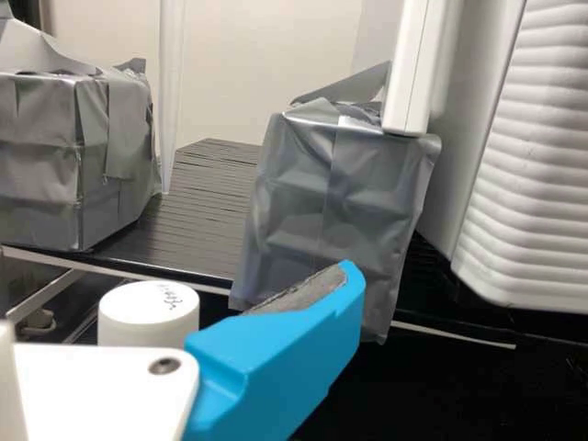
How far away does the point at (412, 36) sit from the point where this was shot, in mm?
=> I'd say 179 mm.
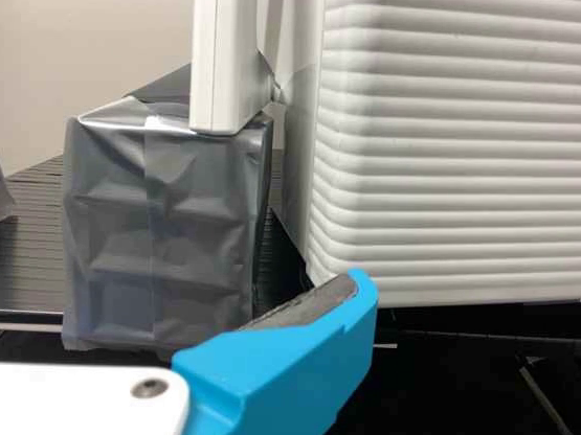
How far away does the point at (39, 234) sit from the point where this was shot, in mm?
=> I'd say 372 mm.
